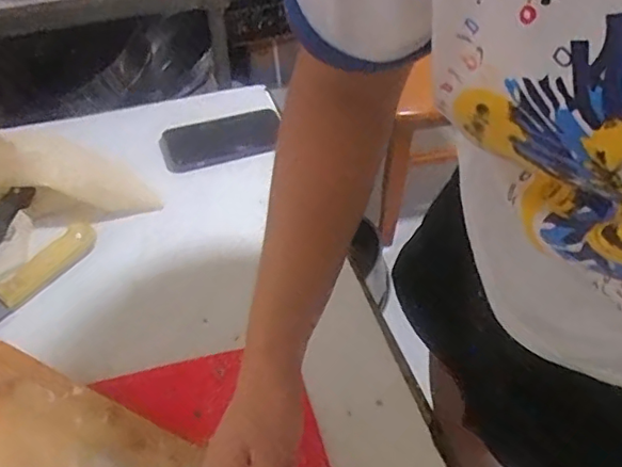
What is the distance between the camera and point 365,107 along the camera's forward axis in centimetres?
40.7

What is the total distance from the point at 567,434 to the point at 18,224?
1.971 ft

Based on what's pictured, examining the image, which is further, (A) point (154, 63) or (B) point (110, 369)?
(A) point (154, 63)

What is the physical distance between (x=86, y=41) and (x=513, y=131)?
1.13 metres

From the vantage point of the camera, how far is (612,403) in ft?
1.76

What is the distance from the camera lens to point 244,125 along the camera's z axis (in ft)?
2.52

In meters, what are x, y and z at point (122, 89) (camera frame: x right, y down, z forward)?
(-0.413, -0.314, 1.344)

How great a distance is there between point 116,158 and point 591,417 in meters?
0.57

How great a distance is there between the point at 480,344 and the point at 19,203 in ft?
1.70

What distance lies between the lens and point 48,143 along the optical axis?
2.252ft

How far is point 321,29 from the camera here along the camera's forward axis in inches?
14.25

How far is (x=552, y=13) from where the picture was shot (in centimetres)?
24.4

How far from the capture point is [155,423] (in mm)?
487

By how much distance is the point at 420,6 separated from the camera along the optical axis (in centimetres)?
30.8

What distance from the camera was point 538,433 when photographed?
1.806ft

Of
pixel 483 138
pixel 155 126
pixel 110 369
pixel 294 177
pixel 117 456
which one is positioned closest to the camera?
pixel 483 138

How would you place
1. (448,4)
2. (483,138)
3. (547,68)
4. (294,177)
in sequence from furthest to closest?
(294,177), (483,138), (448,4), (547,68)

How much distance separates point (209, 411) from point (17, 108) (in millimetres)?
890

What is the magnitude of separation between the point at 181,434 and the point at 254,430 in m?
0.14

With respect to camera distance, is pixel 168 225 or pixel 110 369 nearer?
pixel 110 369

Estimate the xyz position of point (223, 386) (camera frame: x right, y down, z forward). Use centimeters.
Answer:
(-7.7, 13.6, 52.0)

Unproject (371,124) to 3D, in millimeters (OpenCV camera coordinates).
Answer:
(42, -74, 412)
